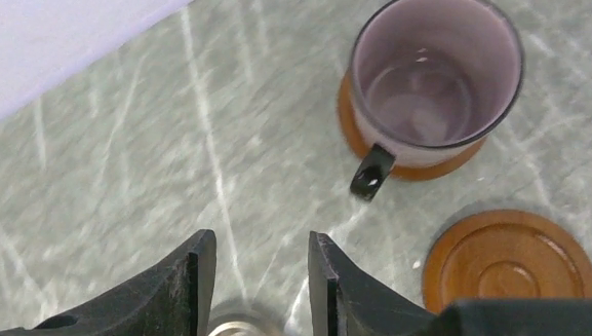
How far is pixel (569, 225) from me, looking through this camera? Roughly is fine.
Approximately 12 in.
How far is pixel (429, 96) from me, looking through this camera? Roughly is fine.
Approximately 13 in.
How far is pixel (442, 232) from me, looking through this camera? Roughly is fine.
Approximately 13 in.
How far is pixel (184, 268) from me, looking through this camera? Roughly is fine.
Approximately 4 in.
